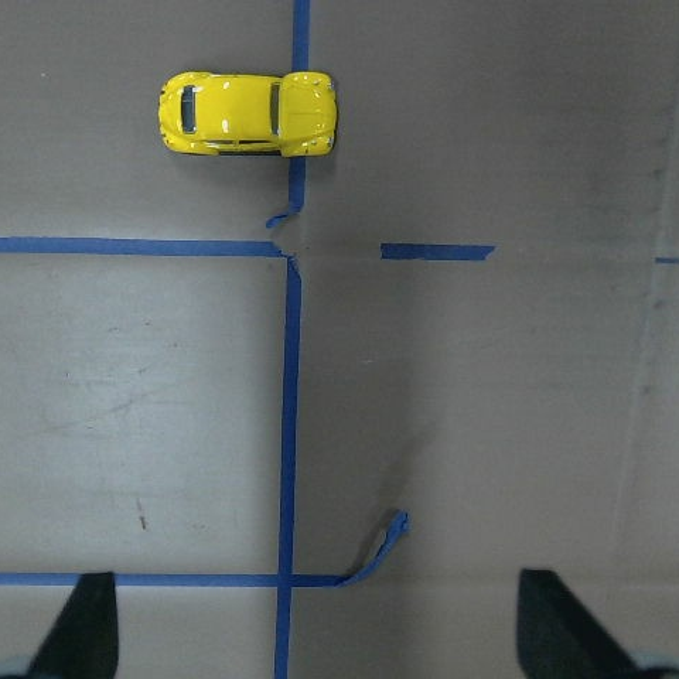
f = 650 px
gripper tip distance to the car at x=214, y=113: 28.9 centimetres
